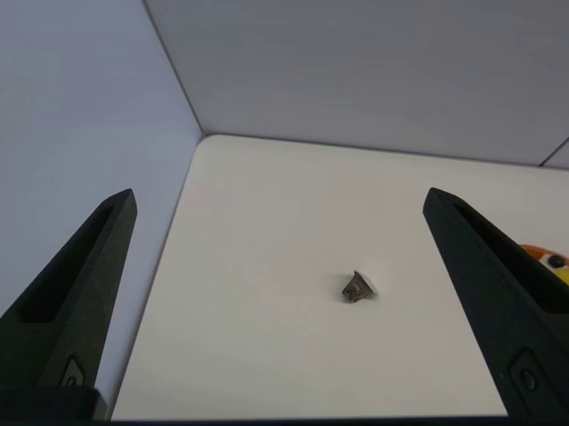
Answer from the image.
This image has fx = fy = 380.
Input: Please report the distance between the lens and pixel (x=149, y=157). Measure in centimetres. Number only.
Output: 37.8
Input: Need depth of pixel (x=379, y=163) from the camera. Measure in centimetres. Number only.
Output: 47.3
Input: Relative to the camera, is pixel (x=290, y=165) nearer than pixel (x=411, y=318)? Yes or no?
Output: No
